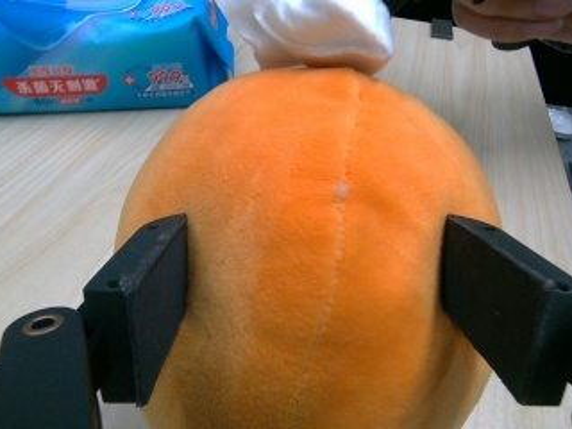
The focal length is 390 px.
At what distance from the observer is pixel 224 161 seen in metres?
0.088

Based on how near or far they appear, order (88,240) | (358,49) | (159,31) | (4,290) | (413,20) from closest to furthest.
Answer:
1. (358,49)
2. (4,290)
3. (88,240)
4. (159,31)
5. (413,20)

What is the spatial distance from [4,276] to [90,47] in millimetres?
140

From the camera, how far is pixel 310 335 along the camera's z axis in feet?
0.247

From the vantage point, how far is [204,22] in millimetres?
243

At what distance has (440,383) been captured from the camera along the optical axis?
83 millimetres

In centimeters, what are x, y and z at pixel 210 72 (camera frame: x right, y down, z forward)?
(-5.1, -9.6, 26.1)

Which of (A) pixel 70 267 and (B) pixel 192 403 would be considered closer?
(B) pixel 192 403

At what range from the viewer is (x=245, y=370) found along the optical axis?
7.6 centimetres

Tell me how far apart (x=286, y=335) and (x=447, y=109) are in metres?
0.268

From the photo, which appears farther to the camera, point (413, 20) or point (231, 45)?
point (413, 20)

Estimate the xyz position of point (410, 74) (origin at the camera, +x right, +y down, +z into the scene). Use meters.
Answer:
(0.105, -0.119, 0.329)

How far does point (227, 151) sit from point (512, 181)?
21.3cm

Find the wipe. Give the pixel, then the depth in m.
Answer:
[322, 31], 0.106 m

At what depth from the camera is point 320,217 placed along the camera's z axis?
79 millimetres

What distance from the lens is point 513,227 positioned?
0.211 m

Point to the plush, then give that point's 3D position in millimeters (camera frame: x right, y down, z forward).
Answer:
[311,251], at (5, 7, 78)

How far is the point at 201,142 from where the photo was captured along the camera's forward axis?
0.094m

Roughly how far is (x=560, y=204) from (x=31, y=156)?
0.315 metres
